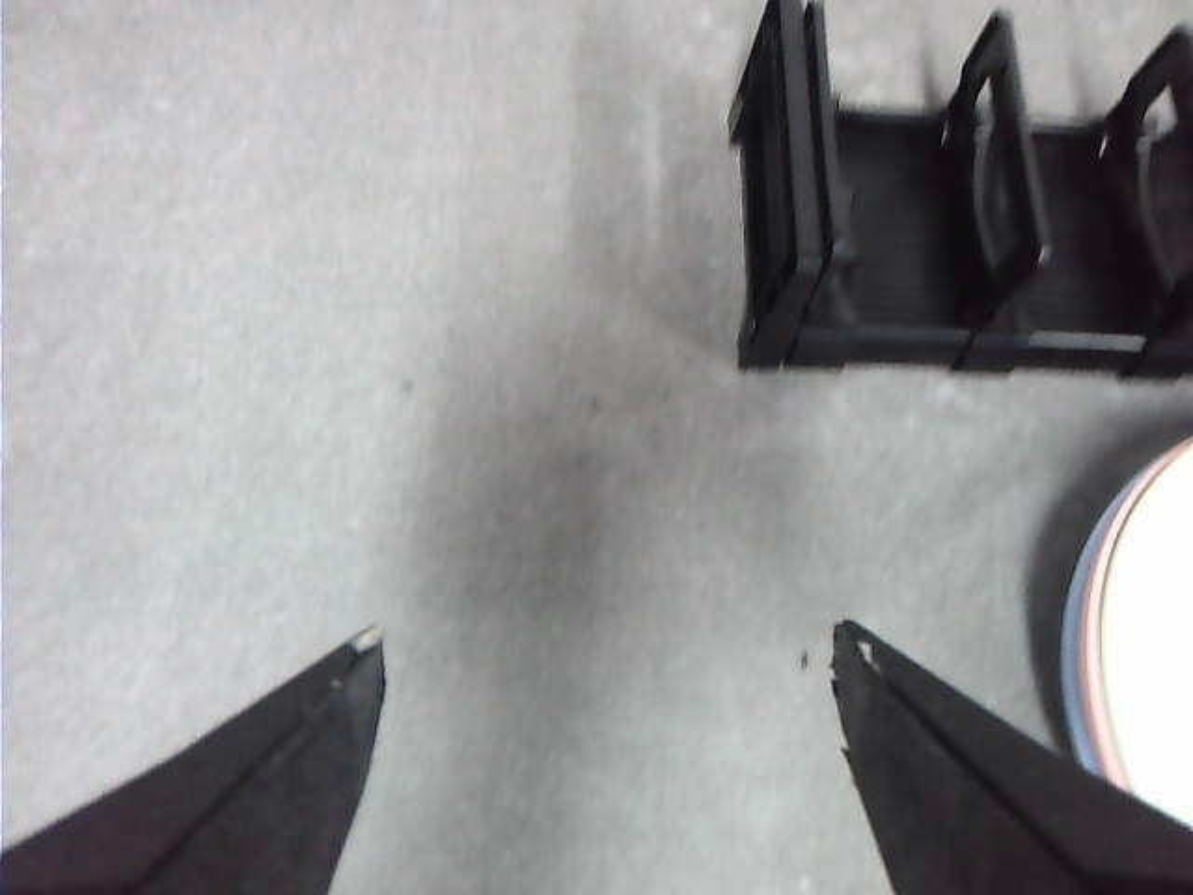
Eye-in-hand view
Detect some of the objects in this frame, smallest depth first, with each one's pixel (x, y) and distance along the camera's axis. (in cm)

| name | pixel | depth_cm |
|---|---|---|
| white round plate | [1143, 629] | 32.4 |
| black dish rack | [970, 234] | 35.6 |

